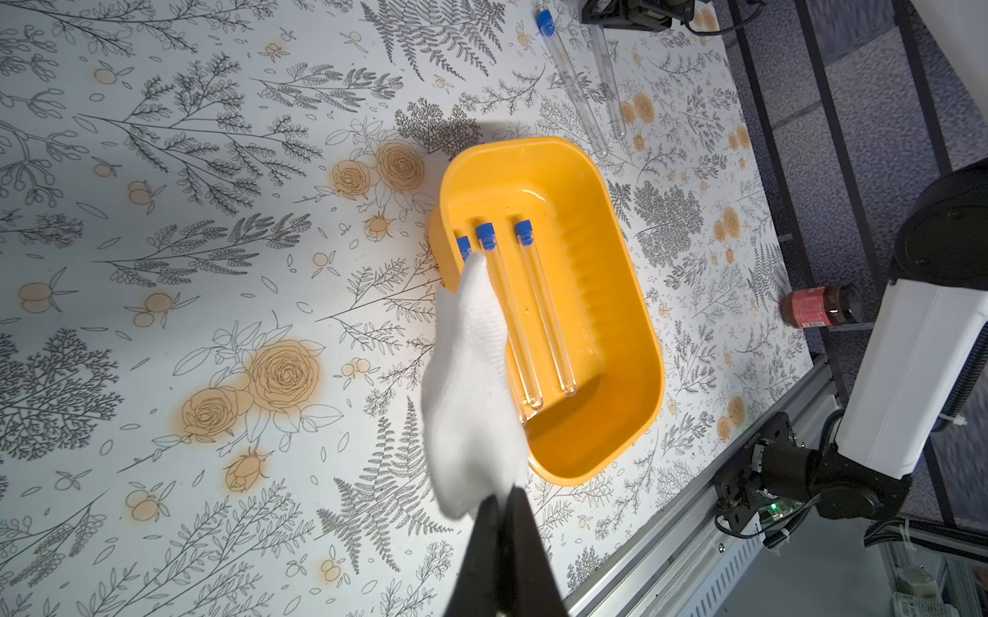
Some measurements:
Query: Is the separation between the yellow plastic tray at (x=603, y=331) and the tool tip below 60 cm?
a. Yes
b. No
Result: a. Yes
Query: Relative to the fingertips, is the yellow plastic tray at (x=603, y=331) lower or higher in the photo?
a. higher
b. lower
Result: a. higher
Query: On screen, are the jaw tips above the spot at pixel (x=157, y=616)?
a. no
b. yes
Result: b. yes
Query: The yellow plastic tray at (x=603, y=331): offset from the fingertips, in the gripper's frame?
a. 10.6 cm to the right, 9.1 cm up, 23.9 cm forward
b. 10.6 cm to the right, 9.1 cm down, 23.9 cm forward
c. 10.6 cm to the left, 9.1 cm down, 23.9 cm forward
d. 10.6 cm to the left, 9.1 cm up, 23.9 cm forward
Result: b. 10.6 cm to the right, 9.1 cm down, 23.9 cm forward
